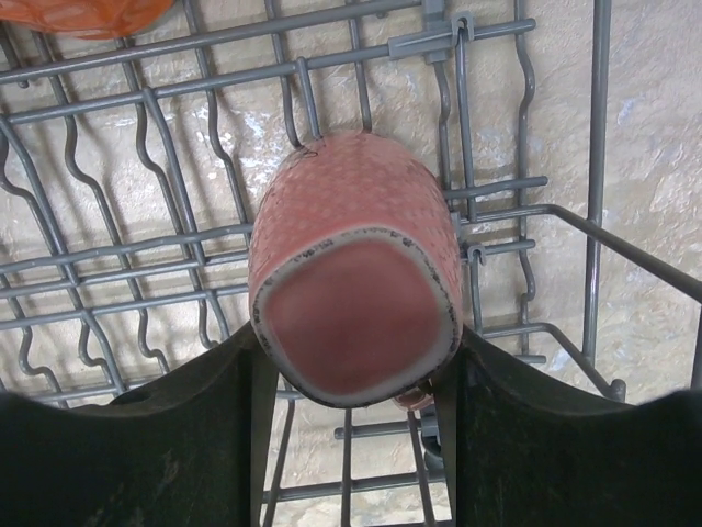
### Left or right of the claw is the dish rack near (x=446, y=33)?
That's right.

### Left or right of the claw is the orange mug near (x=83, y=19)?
That's left.

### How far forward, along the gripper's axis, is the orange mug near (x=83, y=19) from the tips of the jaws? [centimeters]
Roughly 7.6 cm.

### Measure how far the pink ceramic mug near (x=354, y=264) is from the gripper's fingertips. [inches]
Around 2.4 in, I'd say.

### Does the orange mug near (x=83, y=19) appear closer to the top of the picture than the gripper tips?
Yes.

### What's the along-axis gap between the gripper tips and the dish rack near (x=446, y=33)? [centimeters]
7.9 cm forward.

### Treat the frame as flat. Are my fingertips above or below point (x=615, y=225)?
In the frame, the fingertips are below point (x=615, y=225).

